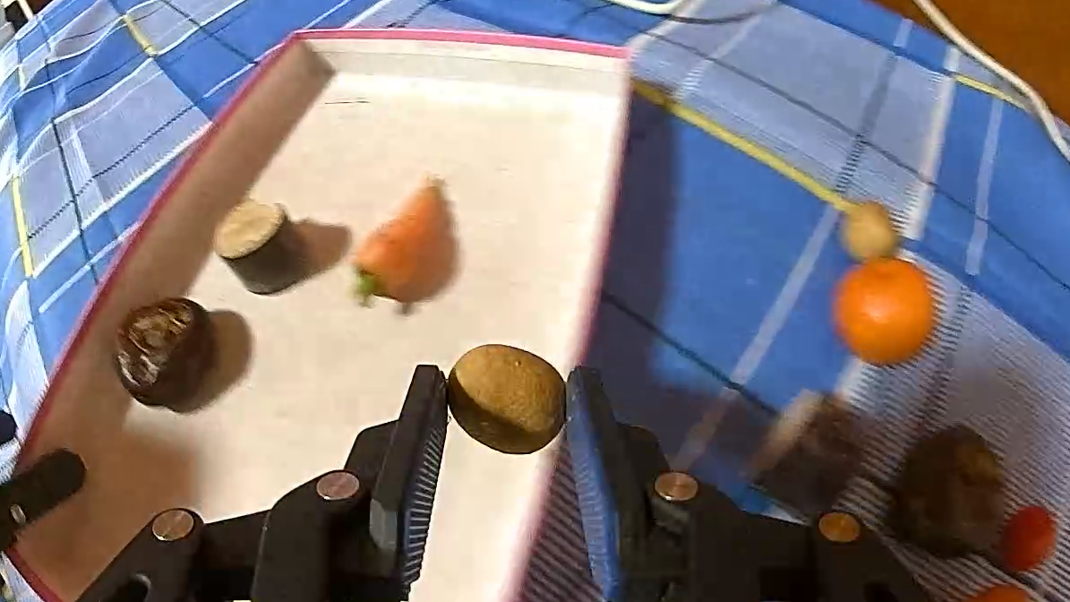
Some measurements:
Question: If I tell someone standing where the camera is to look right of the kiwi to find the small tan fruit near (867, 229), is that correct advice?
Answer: yes

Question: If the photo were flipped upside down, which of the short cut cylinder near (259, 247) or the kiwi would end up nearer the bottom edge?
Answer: the short cut cylinder

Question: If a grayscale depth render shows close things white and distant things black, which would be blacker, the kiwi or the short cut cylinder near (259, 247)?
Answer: the short cut cylinder

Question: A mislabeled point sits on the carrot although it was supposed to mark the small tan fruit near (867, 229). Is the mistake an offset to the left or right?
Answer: left

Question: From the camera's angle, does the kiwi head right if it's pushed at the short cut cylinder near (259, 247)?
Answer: no

